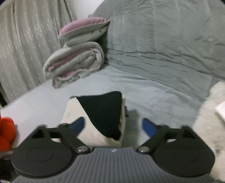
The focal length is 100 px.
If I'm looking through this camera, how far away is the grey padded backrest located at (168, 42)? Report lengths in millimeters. About 360 millimeters from the camera.
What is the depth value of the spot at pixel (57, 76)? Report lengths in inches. About 28.8 inches from the camera.
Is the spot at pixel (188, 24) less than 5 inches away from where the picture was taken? no
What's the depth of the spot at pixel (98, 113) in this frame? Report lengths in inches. I'd say 8.8 inches.
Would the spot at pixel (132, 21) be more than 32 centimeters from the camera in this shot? yes
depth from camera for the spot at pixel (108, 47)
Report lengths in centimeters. Its depth is about 83.0 centimeters.
